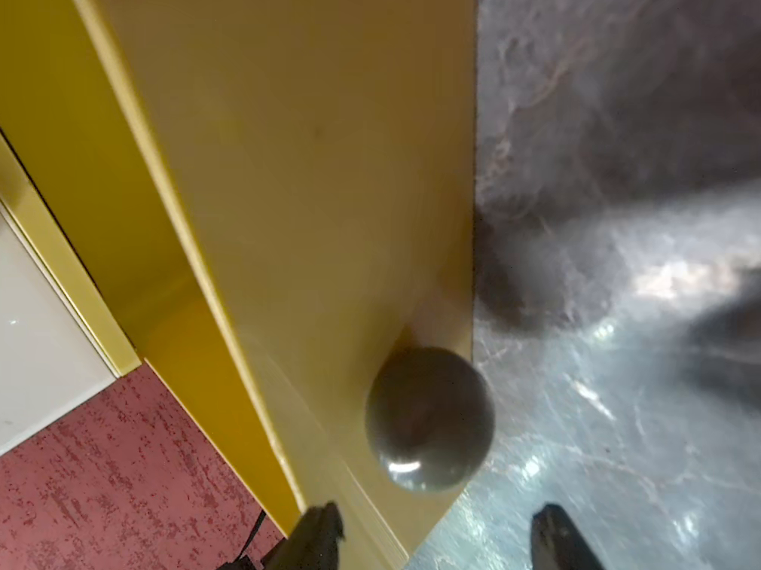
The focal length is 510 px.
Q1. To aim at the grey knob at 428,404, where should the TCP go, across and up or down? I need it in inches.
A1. Slide 0.0 inches to the left and 0.6 inches up.

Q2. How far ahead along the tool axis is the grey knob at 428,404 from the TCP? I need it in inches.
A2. 0.6 inches from the fingertips.

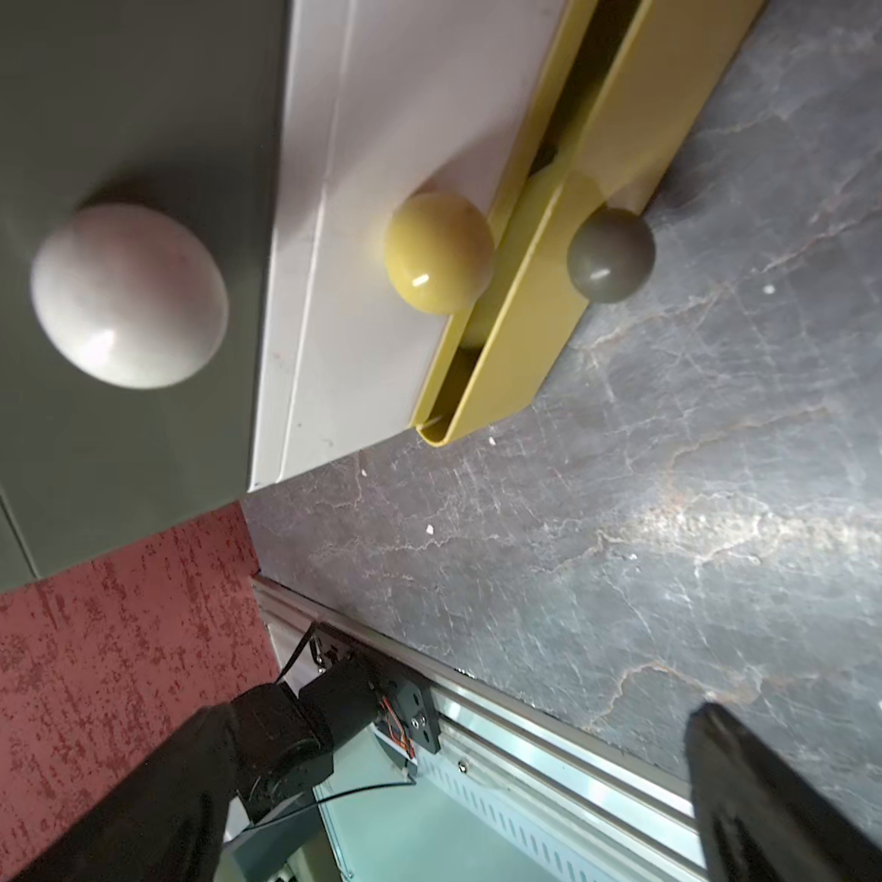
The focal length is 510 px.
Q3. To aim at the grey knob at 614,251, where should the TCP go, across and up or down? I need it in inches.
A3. Slide 2.0 inches to the right and 2.6 inches up.

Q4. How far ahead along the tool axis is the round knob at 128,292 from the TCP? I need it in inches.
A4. 0.8 inches from the fingertips.

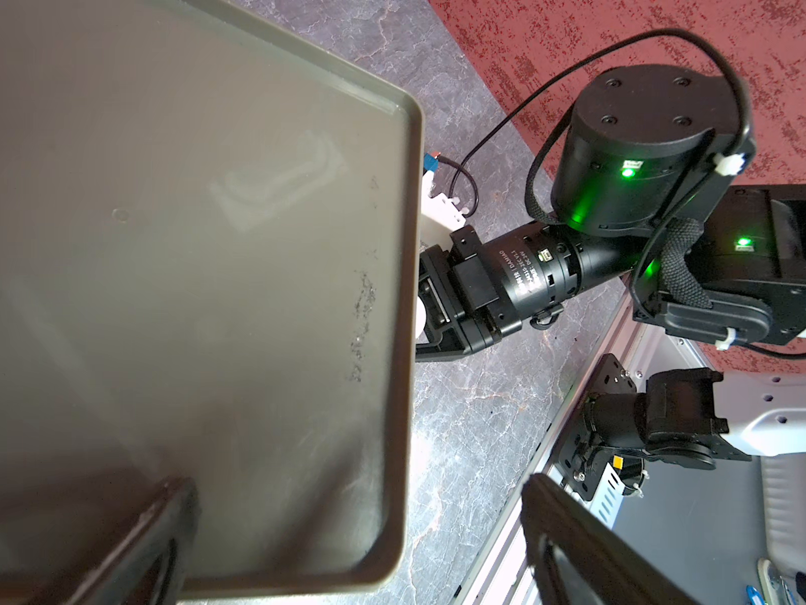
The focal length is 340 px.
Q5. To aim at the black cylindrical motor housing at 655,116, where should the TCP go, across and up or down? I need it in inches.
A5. Slide 5.4 inches to the right and 3.5 inches up.

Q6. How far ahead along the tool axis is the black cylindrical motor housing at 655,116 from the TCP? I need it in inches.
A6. 4.4 inches from the fingertips.

